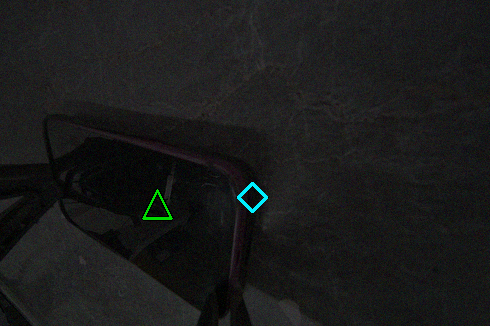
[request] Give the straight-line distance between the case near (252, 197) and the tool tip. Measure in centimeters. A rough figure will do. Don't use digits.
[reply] Five centimetres.
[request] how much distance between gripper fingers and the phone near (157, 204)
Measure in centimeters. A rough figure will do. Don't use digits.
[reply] Five centimetres.
